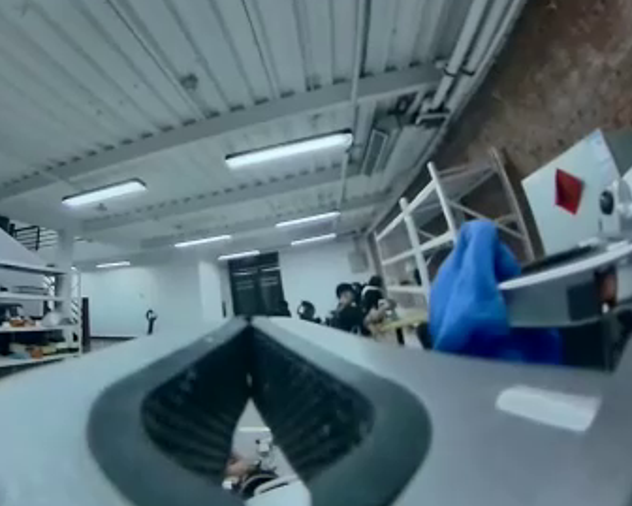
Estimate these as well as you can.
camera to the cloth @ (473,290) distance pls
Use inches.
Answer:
About 6.6 inches from the camera.
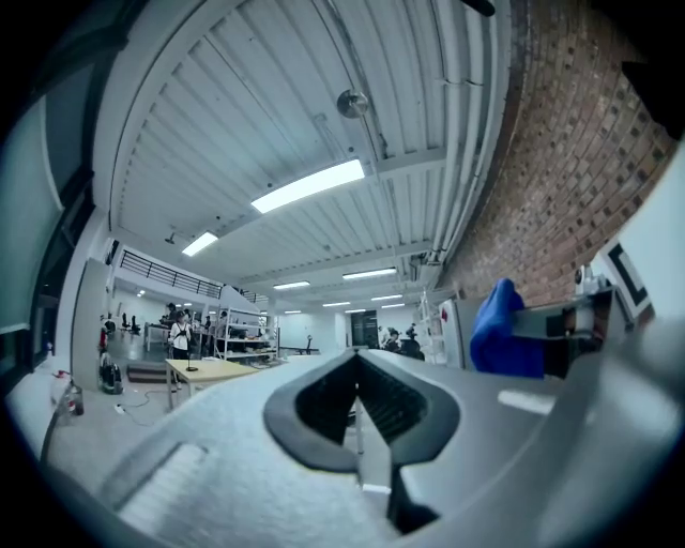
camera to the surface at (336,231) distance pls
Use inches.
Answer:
About 101.3 inches from the camera.
